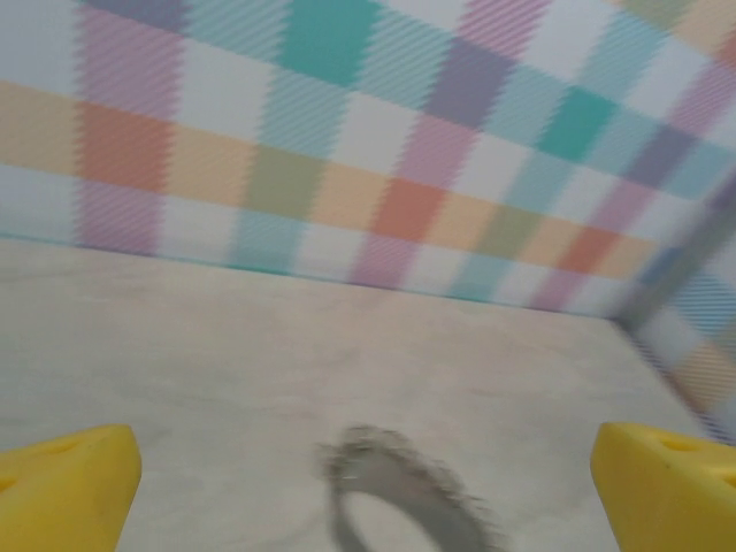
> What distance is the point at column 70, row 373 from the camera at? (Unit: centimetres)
39.8 centimeters.
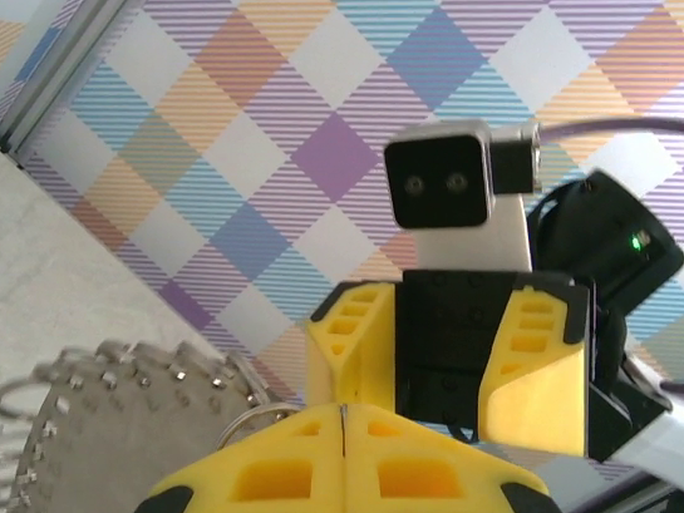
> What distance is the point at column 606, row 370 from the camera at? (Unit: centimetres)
28.2 centimeters.
